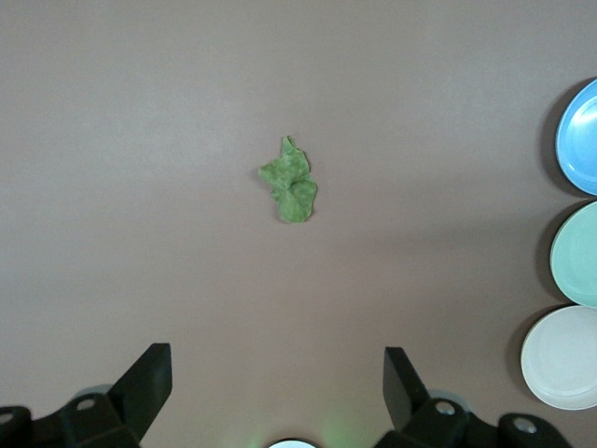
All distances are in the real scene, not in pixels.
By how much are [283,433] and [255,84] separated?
25.63 inches

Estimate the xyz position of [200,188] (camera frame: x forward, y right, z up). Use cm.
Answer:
(61.6, -17.3, 6.8)

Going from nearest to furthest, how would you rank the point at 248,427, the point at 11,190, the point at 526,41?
1. the point at 526,41
2. the point at 11,190
3. the point at 248,427

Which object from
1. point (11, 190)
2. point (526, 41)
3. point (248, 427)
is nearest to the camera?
point (526, 41)

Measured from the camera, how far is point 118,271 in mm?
644

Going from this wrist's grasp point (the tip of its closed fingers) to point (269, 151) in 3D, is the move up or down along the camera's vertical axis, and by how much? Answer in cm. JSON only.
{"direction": "up", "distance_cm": 19.0}

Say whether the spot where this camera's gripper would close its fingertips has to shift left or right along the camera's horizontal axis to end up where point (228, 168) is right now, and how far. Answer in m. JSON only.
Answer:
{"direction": "left", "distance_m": 0.113}

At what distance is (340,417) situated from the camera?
2.299 feet

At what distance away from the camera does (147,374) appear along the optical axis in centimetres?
12.7

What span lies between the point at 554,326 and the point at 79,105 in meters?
0.912

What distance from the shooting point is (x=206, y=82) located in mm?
583

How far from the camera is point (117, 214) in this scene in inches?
24.60

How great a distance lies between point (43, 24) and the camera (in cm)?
56.7

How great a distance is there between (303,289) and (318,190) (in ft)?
0.587

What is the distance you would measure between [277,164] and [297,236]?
0.128 meters

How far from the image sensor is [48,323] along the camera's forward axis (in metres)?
0.665

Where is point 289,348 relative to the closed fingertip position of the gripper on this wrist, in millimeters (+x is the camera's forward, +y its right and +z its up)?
(509, -12, -162)

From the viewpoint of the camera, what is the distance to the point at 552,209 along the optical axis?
62.1 centimetres

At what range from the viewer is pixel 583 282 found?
0.636 meters

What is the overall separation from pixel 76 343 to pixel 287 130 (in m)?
0.554

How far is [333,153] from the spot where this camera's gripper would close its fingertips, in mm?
482

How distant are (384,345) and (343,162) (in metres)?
0.345

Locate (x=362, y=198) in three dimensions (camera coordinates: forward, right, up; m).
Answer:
(0.618, 0.104, 0.051)

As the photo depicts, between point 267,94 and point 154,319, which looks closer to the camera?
point 267,94

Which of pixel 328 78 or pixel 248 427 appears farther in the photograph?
pixel 248 427

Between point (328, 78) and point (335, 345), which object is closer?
point (328, 78)

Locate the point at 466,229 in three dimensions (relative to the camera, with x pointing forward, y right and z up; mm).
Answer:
(628, 289, -2)
